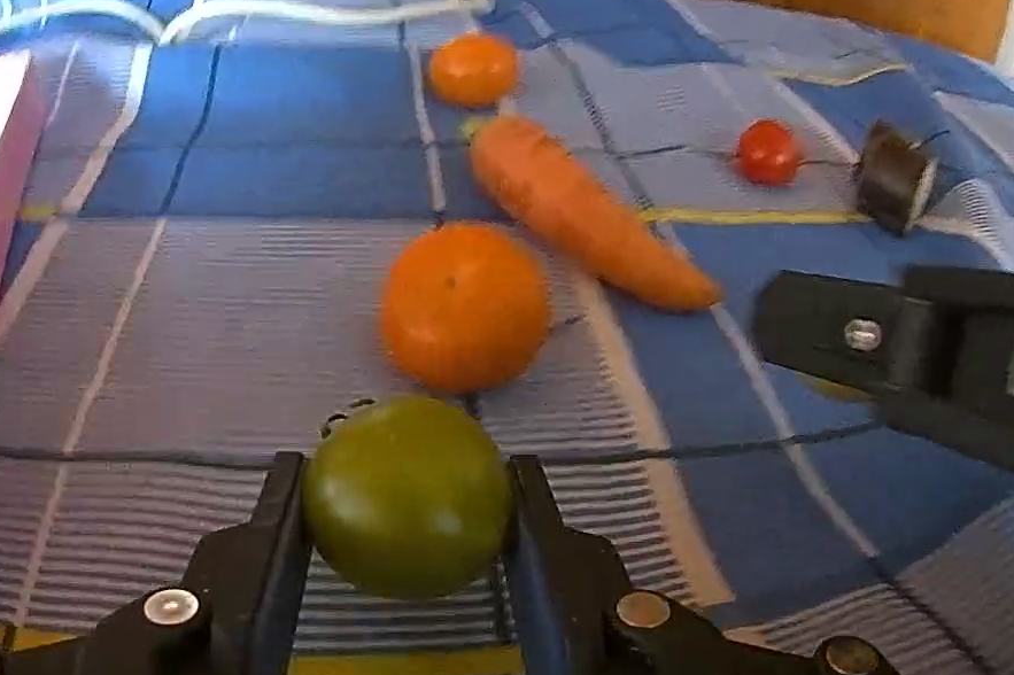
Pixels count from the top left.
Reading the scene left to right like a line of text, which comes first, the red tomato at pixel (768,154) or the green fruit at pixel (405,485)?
The green fruit.
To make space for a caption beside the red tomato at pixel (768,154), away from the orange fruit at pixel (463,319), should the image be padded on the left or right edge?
Right.
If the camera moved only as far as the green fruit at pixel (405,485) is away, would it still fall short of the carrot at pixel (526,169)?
Yes.
